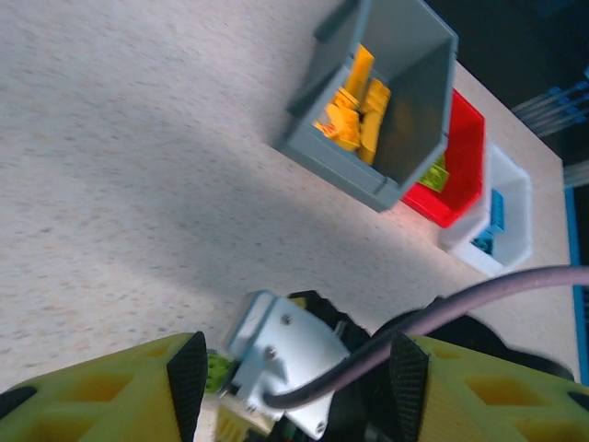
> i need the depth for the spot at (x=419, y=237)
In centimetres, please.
I'd say 51.6 cm.
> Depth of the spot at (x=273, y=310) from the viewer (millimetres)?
The camera is 198 mm from the spot at (x=273, y=310).
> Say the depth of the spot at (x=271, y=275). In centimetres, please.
Roughly 37.4 cm.
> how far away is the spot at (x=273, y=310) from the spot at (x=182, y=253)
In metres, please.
I'd say 0.161 m.
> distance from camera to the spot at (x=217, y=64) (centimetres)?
Depth: 39.6 cm.
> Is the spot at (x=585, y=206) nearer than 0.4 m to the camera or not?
nope
